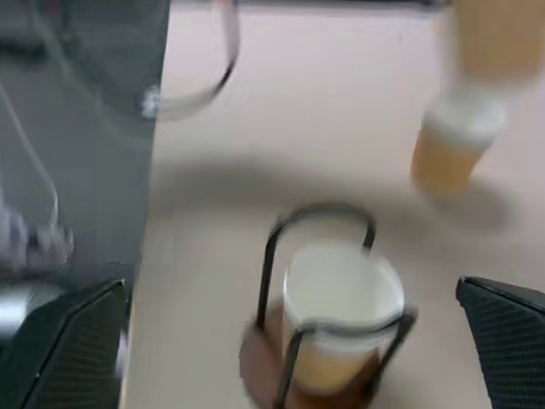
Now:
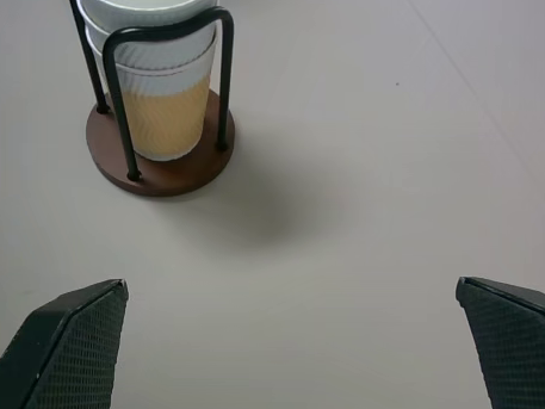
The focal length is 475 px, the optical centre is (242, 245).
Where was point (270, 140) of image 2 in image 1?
[414, 388]
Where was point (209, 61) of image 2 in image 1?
[382, 340]
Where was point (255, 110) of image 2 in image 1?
[402, 351]
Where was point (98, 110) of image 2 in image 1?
[254, 326]
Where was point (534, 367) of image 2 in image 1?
on the gripper
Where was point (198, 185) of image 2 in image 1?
out of view
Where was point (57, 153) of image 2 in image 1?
[211, 363]
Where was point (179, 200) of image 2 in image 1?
out of view
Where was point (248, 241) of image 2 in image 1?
out of view
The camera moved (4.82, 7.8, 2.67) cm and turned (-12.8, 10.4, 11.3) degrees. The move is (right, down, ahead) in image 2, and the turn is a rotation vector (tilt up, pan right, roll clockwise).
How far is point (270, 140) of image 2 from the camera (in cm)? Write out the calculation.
In image 1: (414, 388)
Lens distortion: small
With the camera's turn undone = (414, 388) rotated by (12.8, -10.4, -11.3) degrees = (330, 249)
Shift in y = 249 - 140 = 109 px
Pixels from centre = 249 - 245 = 4 px
Depth = (focal length * move down - pixels from centre * move ahead) / shift = (475 * 7.8 - 4 * 2.67) / 109 = (3705 - 10.68) / 109 = 3694.32 / 109 = 33.9 cm
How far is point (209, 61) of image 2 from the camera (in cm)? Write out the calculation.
In image 1: (382, 340)
Lens distortion: small
With the camera's turn undone = (382, 340) rotated by (12.8, -10.4, -11.3) degrees = (296, 212)
Shift in y = 212 - 61 = 151 px
Pixels from centre = 212 - 245 = -33 px
Depth = (focal length * move down - pixels from centre * move ahead) / shift = (475 * 7.8 - (-33) * 2.67) / 151 = (3705 - (-88.11)) / 151 = 3793.11 / 151 = 25.1 cm
